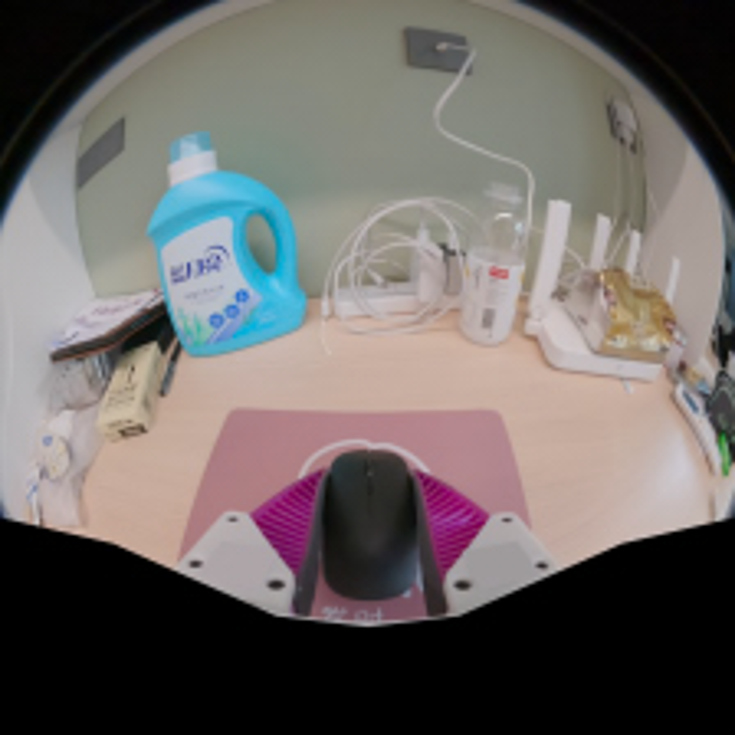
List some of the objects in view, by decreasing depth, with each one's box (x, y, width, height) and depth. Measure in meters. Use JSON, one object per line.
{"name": "white cable", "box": [322, 197, 141, 138], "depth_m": 0.377}
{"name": "white power strip", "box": [335, 282, 124, 36], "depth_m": 0.363}
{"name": "blue detergent bottle", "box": [148, 131, 157, 227], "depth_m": 0.290}
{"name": "clear plastic bottle", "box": [459, 184, 66, 161], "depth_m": 0.254}
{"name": "pink mouse pad", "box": [180, 410, 352, 213], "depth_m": 0.224}

